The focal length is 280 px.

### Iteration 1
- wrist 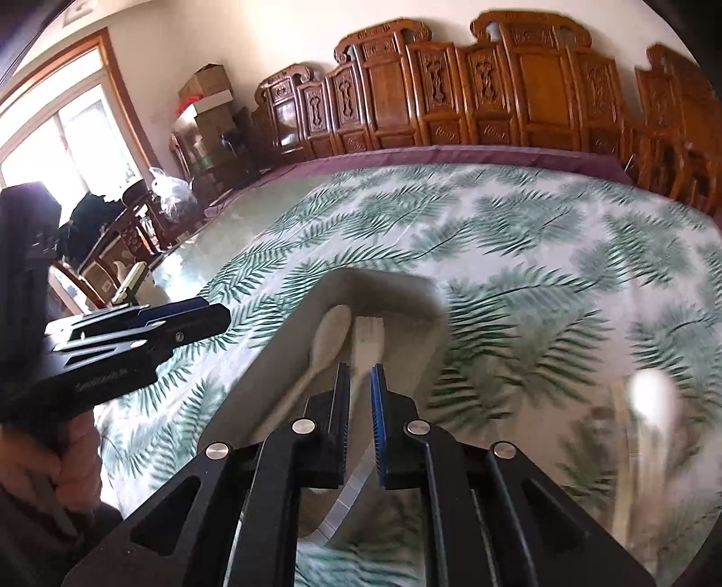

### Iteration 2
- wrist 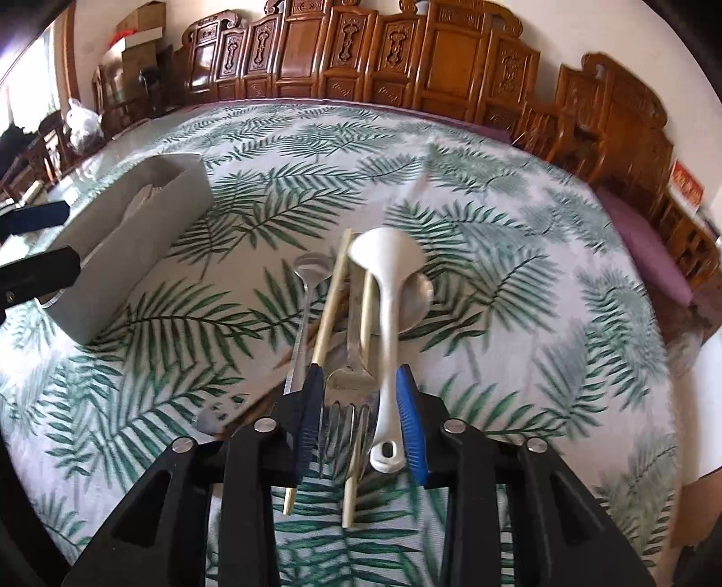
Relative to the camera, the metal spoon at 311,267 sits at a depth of 20 centimeters.
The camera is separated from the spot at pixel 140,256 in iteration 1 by 94 centimeters.
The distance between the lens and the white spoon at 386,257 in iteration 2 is 18 centimeters.
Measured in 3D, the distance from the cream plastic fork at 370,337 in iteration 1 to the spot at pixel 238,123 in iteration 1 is 209 centimeters.
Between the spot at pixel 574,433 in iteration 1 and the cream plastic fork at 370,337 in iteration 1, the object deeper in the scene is the cream plastic fork at 370,337 in iteration 1.
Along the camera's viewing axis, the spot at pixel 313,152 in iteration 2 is 33 centimeters out.
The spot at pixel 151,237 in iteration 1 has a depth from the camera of 122 centimeters.
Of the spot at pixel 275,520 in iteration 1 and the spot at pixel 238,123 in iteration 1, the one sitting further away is the spot at pixel 238,123 in iteration 1.
